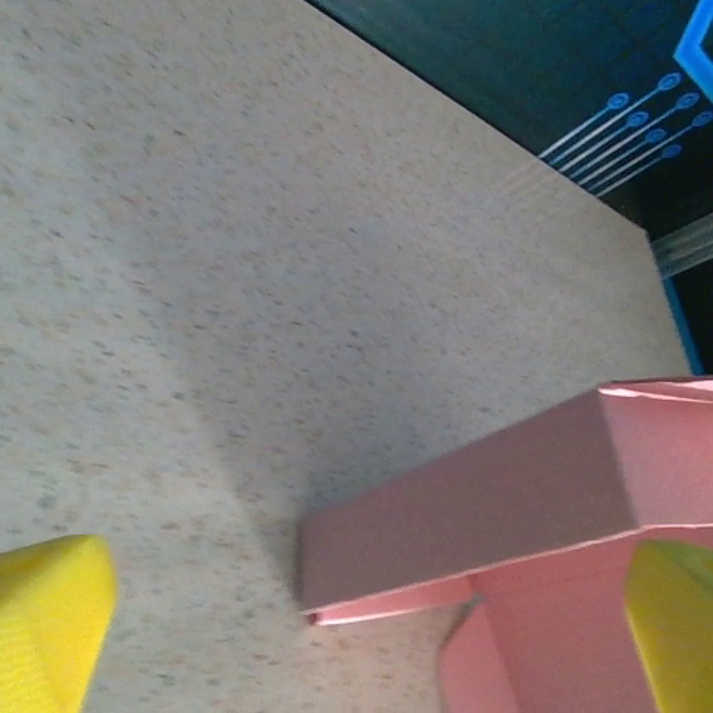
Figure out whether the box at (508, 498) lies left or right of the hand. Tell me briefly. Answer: Right!
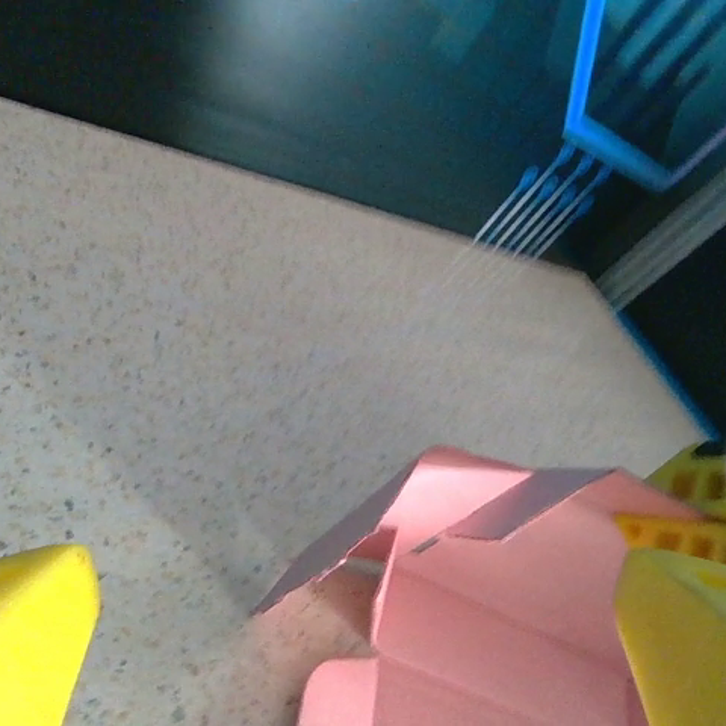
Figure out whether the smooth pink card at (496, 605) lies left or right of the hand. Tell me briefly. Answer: Right!
